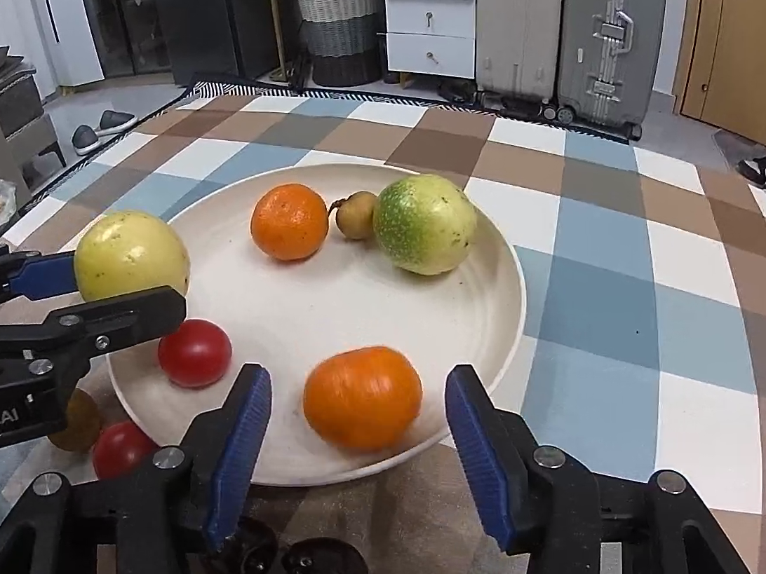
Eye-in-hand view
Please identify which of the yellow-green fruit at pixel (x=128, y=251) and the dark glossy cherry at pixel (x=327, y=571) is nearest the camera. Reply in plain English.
Between the yellow-green fruit at pixel (x=128, y=251) and the dark glossy cherry at pixel (x=327, y=571), the one more in the foreground is the dark glossy cherry.

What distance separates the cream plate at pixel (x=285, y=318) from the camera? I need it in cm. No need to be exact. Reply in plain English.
Seen from the camera, the cream plate at pixel (x=285, y=318) lies at a depth of 23 cm.

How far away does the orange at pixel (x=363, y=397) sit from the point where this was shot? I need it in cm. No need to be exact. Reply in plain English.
The depth of the orange at pixel (x=363, y=397) is 15 cm.

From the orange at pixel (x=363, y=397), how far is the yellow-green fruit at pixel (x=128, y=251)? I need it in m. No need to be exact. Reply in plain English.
The Euclidean distance from the orange at pixel (x=363, y=397) to the yellow-green fruit at pixel (x=128, y=251) measures 0.11 m.

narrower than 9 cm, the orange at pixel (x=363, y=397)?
Yes

